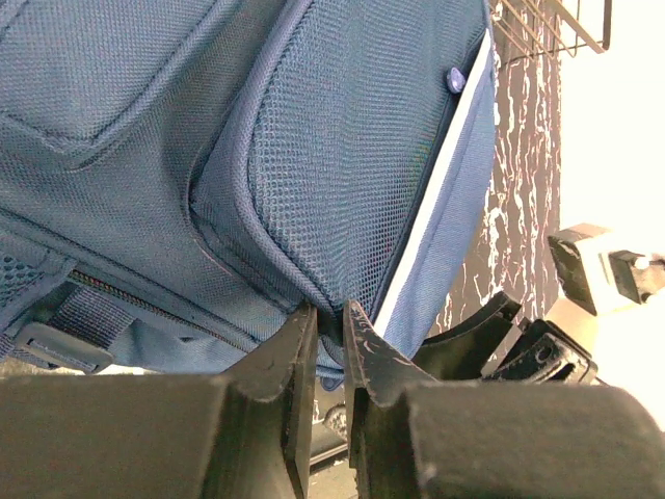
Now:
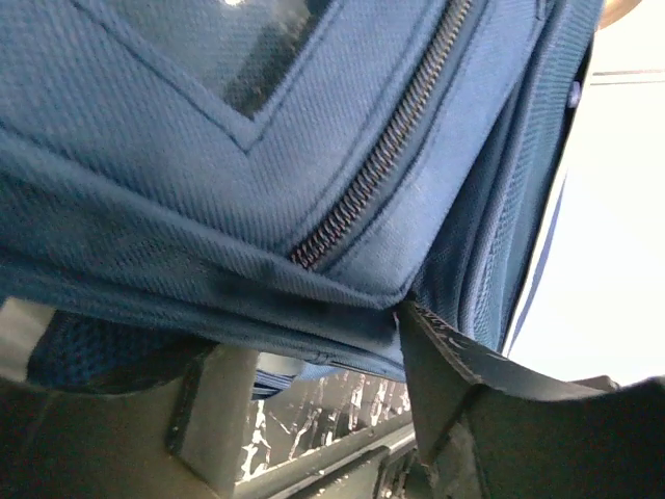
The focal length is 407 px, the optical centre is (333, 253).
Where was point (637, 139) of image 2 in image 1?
out of view
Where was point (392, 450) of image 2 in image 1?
hidden
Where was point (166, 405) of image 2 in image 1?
on the gripper
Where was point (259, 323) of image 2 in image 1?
moved
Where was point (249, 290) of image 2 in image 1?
moved
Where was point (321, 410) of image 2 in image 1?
hidden
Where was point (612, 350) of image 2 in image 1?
out of view
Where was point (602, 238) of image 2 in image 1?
out of view
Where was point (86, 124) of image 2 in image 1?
out of view
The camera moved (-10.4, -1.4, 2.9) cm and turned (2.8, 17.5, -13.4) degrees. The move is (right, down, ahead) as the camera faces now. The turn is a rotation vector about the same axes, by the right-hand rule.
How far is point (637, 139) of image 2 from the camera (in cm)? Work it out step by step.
Match in image 1: out of view, so can't triangulate
Depth ≈ 77.3 cm
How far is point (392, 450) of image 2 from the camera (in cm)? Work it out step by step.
Match in image 1: hidden, so can't triangulate
Depth ≈ 53.4 cm
